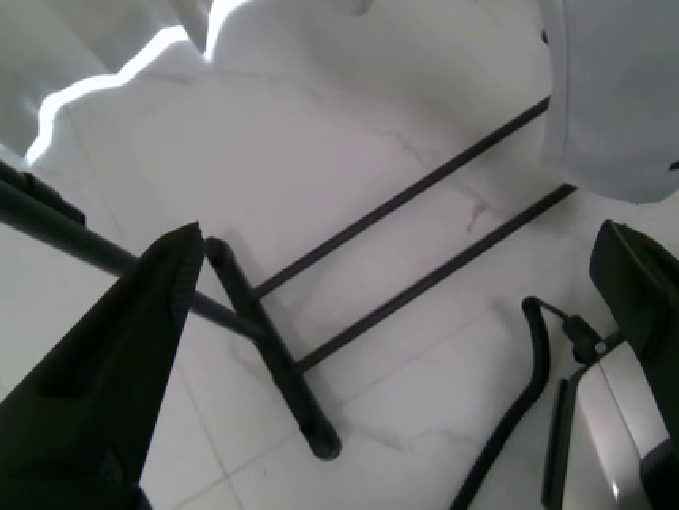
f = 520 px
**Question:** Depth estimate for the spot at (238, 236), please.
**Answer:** The spot at (238, 236) sits about 90.3 centimetres away.

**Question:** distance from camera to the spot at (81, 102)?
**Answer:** About 106.5 centimetres from the camera.

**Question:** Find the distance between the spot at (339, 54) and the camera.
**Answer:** Close to 99.5 centimetres.

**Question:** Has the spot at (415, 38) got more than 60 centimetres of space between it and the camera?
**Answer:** yep

